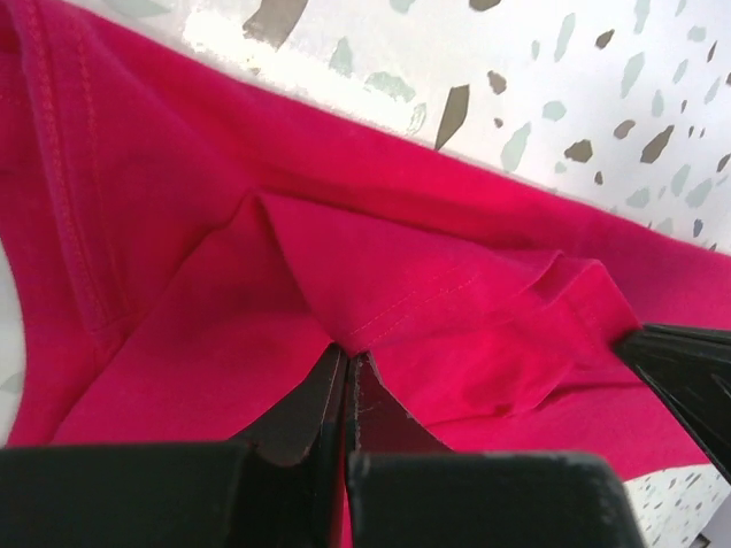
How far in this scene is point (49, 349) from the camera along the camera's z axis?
14.1cm

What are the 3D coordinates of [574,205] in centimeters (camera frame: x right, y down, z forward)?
(10.2, -3.4, 21.7)

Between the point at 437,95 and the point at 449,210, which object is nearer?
the point at 437,95

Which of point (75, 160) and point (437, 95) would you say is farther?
point (437, 95)

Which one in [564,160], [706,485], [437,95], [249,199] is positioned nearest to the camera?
[249,199]

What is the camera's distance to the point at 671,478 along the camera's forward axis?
49.6cm

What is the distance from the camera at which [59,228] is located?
4.72 inches

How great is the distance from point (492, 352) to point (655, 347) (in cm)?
7.1

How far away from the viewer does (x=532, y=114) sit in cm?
18.9

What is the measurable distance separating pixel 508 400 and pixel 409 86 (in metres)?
0.172

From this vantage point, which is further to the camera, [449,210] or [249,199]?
[449,210]

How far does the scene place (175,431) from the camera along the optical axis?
0.166m

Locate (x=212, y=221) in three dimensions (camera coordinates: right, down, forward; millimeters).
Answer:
(-48, -16, 140)

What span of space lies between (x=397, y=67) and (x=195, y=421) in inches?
5.83

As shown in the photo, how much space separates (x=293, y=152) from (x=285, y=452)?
4.02 inches

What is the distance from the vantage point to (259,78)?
137 mm

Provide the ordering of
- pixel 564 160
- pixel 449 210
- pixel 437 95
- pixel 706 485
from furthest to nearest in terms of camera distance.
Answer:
pixel 706 485 → pixel 564 160 → pixel 449 210 → pixel 437 95

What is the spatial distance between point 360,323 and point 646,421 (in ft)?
1.121

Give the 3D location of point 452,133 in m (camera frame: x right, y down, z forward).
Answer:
(0.034, -0.055, 0.176)

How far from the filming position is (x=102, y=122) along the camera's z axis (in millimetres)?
112

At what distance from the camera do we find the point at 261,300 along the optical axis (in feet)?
0.528

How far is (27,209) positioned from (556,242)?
21.3cm

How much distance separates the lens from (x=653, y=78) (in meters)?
0.211
